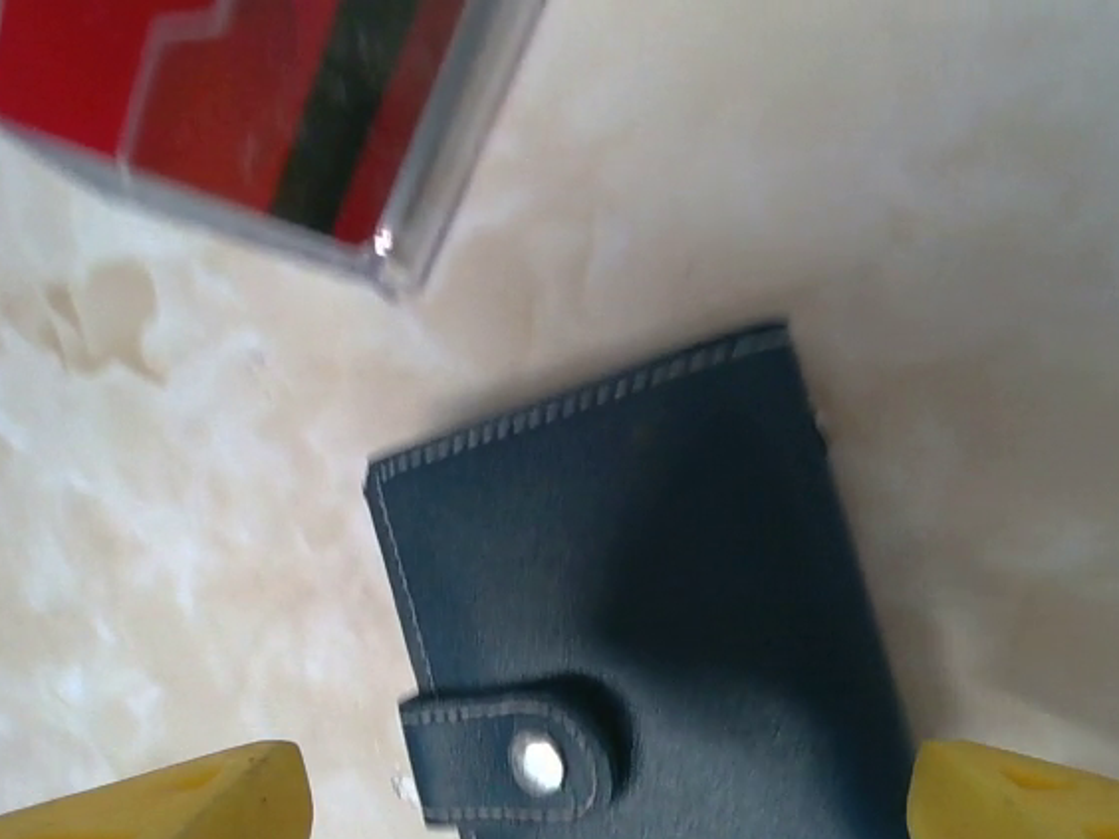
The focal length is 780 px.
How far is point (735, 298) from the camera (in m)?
0.118
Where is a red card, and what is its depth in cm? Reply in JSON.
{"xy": [248, 100], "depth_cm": 11.0}
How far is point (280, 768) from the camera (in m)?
0.087
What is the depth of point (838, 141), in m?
0.110
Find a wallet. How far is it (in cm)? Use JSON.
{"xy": [645, 635], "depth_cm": 11.2}
